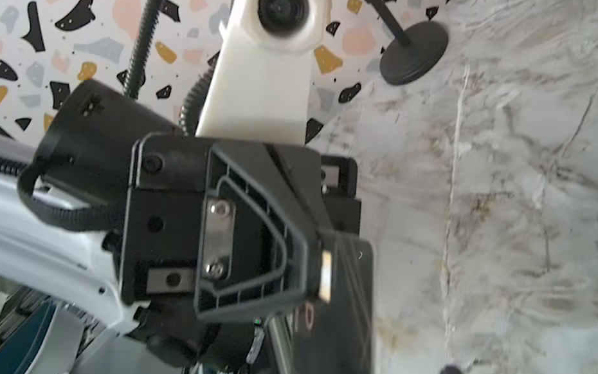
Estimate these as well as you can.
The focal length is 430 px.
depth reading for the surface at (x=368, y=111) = 63.9 centimeters
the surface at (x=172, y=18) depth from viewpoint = 64.9 centimeters
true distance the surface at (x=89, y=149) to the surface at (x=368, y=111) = 45.8 centimeters
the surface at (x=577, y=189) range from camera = 35.1 centimeters
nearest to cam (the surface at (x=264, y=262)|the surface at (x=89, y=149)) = the surface at (x=264, y=262)
